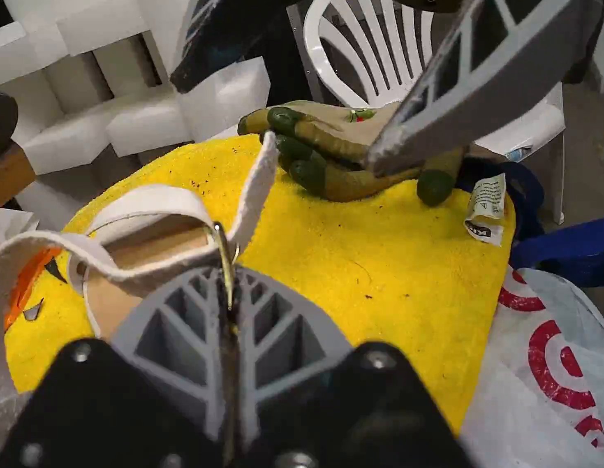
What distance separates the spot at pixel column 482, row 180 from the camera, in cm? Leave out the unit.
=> 24.0
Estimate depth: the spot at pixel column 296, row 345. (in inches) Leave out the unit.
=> 3.9
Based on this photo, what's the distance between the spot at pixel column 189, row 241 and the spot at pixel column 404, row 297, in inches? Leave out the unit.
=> 4.5
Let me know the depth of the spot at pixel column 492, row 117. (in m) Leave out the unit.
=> 0.092
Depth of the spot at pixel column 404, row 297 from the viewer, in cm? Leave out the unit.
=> 21.1
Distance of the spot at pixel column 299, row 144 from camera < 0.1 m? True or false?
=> False
